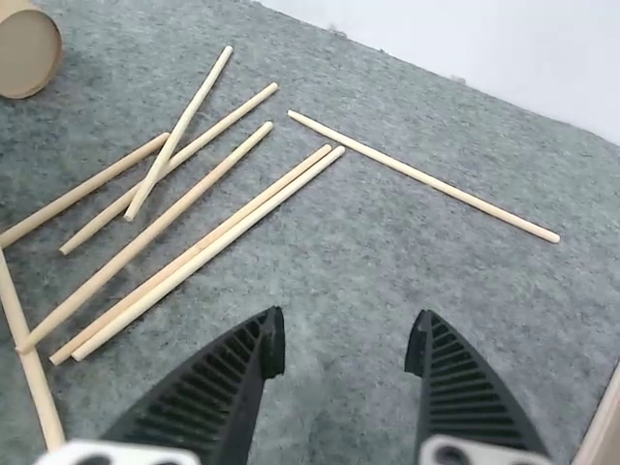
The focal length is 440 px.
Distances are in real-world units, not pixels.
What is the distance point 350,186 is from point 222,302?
0.372 feet

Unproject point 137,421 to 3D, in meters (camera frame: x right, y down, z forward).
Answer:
(-0.032, 0.037, 0.084)

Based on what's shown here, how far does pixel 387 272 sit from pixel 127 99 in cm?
20.1

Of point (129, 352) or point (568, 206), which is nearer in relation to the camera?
point (129, 352)

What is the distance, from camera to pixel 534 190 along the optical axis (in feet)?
1.02

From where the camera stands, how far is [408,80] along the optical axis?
1.206 ft

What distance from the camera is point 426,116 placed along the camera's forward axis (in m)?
0.34

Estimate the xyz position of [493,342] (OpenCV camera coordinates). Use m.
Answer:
(0.097, 0.059, 0.229)

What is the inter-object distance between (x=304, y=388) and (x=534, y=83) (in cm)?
32.8

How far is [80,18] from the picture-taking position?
334mm

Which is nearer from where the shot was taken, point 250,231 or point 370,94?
point 250,231

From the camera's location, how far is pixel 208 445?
3.19 inches

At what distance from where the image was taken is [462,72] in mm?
393

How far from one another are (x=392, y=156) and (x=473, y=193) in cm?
5.9

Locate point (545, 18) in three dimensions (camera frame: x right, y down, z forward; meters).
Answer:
(0.185, -0.162, 0.340)

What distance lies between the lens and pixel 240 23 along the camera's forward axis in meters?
0.37

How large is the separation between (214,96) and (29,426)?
226 mm

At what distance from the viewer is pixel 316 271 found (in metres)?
0.24

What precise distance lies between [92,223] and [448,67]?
0.32 meters

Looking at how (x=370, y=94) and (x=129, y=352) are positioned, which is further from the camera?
(x=370, y=94)

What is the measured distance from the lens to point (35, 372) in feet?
0.59
